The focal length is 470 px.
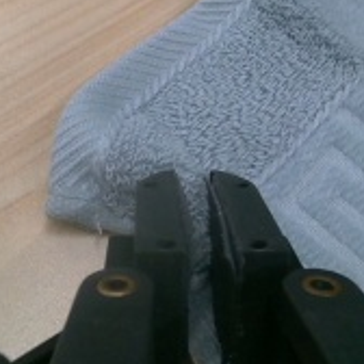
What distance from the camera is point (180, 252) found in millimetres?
78

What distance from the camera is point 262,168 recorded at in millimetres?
127

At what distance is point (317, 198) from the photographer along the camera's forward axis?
4.96 inches

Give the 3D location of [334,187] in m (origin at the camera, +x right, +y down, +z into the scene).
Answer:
(0.041, 0.001, 0.130)

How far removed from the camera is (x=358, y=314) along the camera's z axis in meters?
0.07

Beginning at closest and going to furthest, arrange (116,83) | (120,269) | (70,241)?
1. (120,269)
2. (70,241)
3. (116,83)

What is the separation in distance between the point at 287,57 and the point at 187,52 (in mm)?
34

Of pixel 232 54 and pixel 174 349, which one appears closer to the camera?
pixel 174 349

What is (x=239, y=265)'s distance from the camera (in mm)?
78

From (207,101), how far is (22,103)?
53mm

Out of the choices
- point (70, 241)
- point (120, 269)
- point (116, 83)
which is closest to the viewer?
point (120, 269)

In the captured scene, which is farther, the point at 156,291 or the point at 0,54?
the point at 0,54

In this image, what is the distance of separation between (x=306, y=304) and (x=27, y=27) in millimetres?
125

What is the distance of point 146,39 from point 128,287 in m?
0.10

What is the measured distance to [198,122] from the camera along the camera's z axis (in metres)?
0.13

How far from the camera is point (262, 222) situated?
0.09 meters

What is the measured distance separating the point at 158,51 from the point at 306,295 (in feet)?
0.32

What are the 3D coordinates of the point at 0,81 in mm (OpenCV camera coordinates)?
(-54, -30, 135)

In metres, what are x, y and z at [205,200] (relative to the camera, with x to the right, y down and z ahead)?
(0.005, 0.004, 0.112)

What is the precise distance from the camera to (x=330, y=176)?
0.433 ft

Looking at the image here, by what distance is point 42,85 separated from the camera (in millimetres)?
137

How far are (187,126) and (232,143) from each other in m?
0.01
